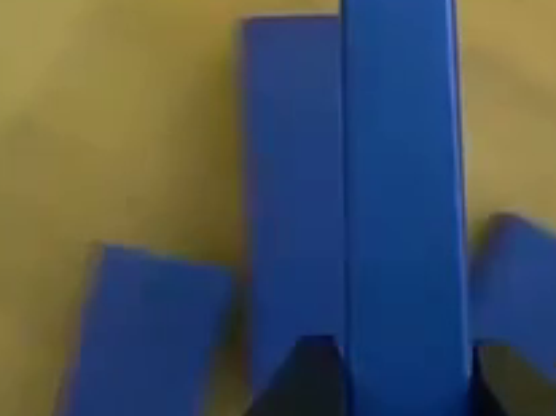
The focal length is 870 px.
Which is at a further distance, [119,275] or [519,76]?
[519,76]

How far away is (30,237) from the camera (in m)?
0.180

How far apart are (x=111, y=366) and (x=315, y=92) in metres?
0.064

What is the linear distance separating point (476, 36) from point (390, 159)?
9.6 centimetres

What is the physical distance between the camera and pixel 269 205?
16.5 centimetres

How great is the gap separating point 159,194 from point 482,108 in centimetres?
7.2

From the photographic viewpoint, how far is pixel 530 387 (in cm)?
9.0

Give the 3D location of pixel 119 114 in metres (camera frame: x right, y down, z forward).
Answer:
(-0.032, -0.019, 0.183)

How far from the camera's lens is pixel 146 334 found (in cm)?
16.5

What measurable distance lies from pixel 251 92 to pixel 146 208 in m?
0.034

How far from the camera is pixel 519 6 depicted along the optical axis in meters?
0.191

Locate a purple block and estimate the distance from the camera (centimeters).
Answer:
(396, 148), 10.4 centimeters

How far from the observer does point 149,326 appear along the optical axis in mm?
165

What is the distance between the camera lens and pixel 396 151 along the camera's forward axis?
10.4cm

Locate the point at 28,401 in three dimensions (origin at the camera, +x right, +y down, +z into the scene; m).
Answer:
(-0.049, 0.039, 0.179)

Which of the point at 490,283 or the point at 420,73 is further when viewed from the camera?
the point at 490,283

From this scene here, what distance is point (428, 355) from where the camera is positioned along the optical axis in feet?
0.311

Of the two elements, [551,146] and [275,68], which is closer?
[275,68]
